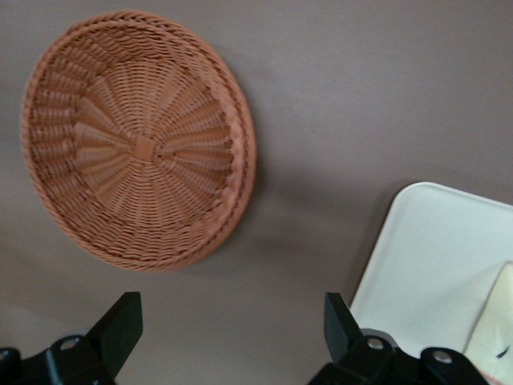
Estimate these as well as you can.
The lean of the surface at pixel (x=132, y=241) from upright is 35 degrees.
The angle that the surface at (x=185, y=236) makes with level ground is 58 degrees.
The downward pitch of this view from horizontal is 74 degrees.
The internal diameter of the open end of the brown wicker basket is 11 in.
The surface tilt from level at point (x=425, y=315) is 0 degrees.
